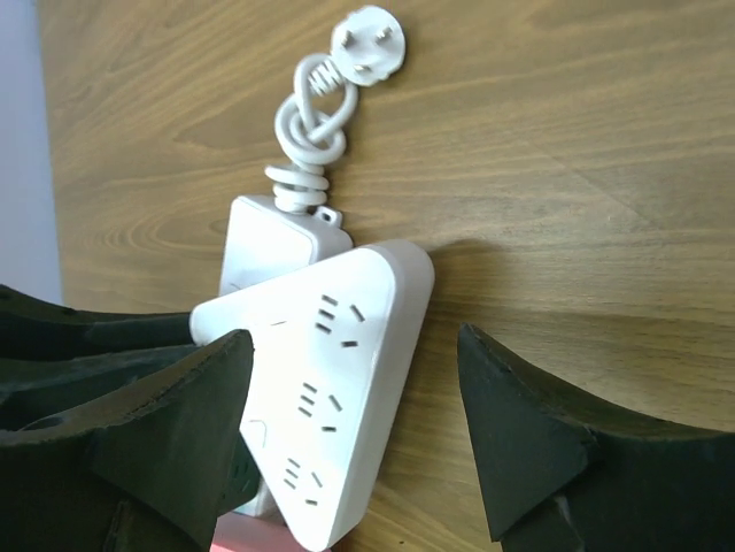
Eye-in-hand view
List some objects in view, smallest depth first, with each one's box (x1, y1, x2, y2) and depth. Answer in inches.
1. white power strip: [191, 240, 434, 552], 7.0 in
2. white power strip: [219, 6, 405, 521], 9.7 in

